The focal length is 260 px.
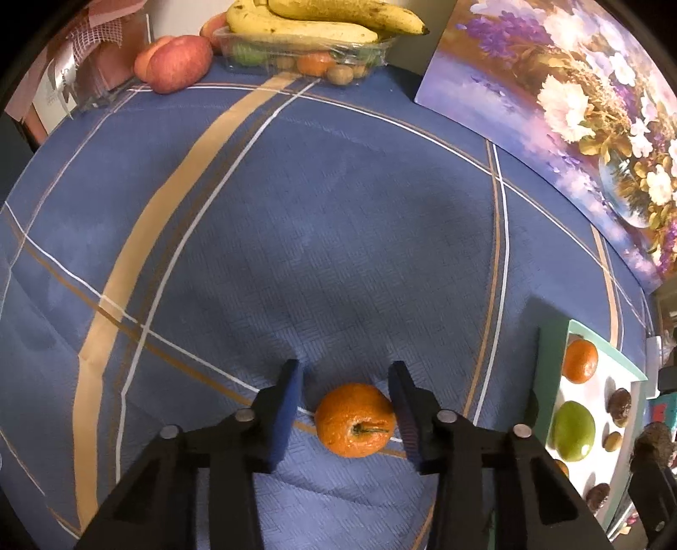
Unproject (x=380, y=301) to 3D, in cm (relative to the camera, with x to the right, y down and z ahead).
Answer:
(2.1, 0.2, 14.1)

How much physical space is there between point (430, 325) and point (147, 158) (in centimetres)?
24.4

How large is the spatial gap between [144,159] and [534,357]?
1.119ft

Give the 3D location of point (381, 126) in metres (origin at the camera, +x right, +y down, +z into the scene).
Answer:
(0.033, -0.145, 0.184)

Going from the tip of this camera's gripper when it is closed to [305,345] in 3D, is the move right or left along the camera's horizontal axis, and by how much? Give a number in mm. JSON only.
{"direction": "left", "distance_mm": 18}

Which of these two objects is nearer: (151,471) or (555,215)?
(151,471)

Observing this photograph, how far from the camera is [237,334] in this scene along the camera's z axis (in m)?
0.124

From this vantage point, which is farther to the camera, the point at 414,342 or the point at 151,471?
the point at 414,342

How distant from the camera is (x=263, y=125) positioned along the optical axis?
16.5cm

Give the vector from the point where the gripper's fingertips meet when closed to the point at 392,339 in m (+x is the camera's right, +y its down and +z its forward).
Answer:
(0.027, -0.012, 0.007)

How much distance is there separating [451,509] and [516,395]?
0.467 ft

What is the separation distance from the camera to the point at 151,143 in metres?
0.147

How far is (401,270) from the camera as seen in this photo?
0.148 meters

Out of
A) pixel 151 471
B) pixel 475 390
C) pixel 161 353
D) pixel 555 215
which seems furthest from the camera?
pixel 555 215

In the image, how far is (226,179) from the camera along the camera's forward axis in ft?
0.480

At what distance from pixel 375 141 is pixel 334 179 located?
5.8cm

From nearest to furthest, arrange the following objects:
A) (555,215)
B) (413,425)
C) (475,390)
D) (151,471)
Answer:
(151,471), (413,425), (475,390), (555,215)

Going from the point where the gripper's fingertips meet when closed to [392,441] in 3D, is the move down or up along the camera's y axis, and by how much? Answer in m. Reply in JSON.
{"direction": "down", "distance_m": 0.042}

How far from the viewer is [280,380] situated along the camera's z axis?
10.1 centimetres

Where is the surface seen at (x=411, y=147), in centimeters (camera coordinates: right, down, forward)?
(5.7, -12.2, 18.1)

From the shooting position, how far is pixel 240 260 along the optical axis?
13.4cm

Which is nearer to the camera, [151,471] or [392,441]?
[151,471]

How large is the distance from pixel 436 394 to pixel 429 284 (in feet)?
0.211

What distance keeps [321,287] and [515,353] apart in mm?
139

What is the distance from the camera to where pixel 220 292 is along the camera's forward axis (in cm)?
12.8

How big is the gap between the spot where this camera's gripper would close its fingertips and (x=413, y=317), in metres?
0.048

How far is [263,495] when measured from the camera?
10.3cm
